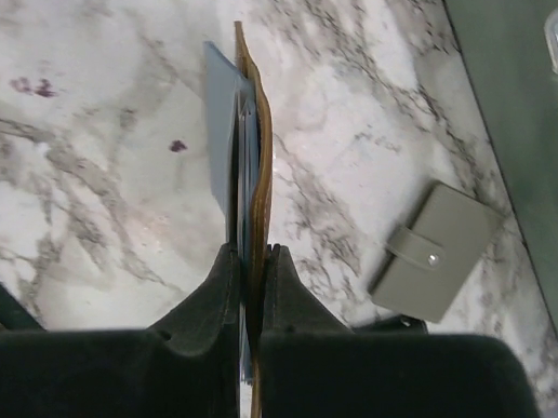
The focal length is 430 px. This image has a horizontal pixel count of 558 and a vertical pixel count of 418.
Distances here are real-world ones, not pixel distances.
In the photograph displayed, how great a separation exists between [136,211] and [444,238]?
0.221 metres

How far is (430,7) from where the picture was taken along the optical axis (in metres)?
0.270

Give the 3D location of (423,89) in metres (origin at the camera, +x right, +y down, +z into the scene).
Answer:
(0.100, -0.083, 0.290)

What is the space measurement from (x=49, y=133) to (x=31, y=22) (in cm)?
5.9

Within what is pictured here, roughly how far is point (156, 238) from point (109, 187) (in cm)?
4.5

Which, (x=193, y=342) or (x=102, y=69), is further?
(x=102, y=69)

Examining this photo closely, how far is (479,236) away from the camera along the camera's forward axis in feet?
1.070

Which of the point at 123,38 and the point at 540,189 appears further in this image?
the point at 540,189

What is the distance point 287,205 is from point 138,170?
101 millimetres

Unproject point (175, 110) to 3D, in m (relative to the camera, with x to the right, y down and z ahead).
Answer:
(-0.062, -0.059, 0.254)

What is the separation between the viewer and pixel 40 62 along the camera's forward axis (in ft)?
0.743

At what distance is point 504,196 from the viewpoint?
13.52 inches

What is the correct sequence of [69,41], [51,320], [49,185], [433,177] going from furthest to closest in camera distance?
[433,177] > [51,320] > [49,185] > [69,41]

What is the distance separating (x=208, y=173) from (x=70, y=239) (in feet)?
0.314

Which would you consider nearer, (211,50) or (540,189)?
(211,50)

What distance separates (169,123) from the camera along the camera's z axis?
25.6 cm

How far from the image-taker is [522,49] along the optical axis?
216 millimetres

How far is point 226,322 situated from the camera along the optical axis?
0.271ft

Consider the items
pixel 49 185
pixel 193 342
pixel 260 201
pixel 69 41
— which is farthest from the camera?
pixel 49 185

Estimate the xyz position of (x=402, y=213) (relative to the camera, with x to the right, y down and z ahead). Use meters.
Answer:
(0.094, 0.003, 0.323)

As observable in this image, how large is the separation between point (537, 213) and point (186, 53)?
0.881 ft

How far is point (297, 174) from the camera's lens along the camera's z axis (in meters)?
0.289

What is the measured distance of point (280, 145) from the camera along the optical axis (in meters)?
0.279
